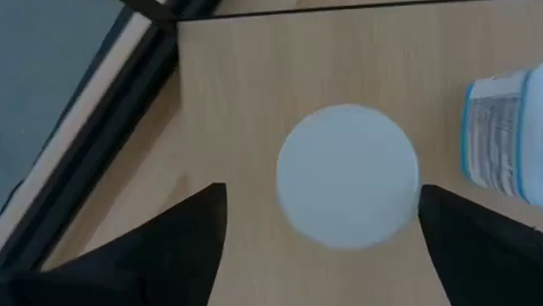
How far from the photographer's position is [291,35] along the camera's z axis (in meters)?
0.175

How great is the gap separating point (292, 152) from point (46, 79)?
129.0 cm

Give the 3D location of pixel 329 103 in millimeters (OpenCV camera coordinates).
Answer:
(28, -24, 175)

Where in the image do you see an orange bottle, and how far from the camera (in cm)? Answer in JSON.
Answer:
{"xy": [346, 173], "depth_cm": 11.1}

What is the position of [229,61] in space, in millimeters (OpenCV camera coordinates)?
(-21, -45, 180)

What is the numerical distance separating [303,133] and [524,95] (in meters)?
0.075

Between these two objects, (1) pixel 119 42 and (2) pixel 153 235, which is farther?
(1) pixel 119 42

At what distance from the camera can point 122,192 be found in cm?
23.8

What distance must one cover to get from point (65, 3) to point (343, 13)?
1241 millimetres

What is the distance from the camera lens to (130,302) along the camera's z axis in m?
0.056

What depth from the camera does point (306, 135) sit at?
0.368ft

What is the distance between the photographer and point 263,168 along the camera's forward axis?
0.182 metres

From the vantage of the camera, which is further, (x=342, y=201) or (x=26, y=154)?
(x=26, y=154)

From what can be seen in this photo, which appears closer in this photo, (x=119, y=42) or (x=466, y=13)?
(x=466, y=13)

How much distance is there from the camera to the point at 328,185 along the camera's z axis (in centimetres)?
11.2

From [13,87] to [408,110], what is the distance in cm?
135.3

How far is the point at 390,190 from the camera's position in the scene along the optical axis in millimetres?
110

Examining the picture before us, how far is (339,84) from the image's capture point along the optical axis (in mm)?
174
